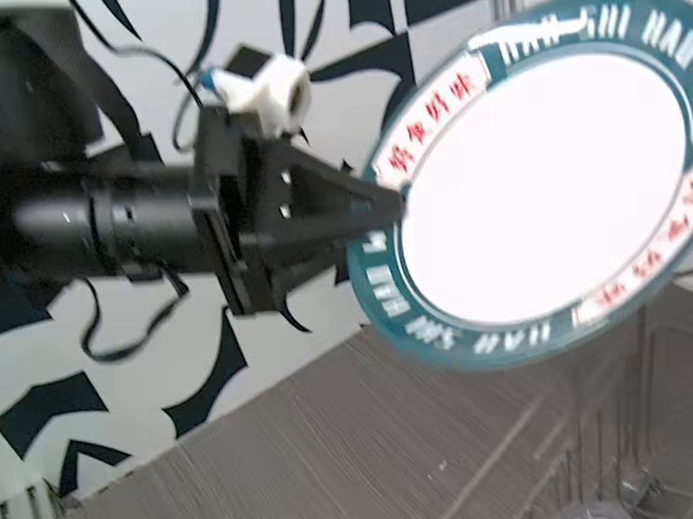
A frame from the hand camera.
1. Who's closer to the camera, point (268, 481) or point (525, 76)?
Point (525, 76).
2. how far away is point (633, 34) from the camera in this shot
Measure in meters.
0.295 m.
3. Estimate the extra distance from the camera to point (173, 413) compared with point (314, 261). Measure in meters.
0.452 m.
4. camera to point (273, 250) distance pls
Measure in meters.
0.326 m.
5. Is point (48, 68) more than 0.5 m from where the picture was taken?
Nope.
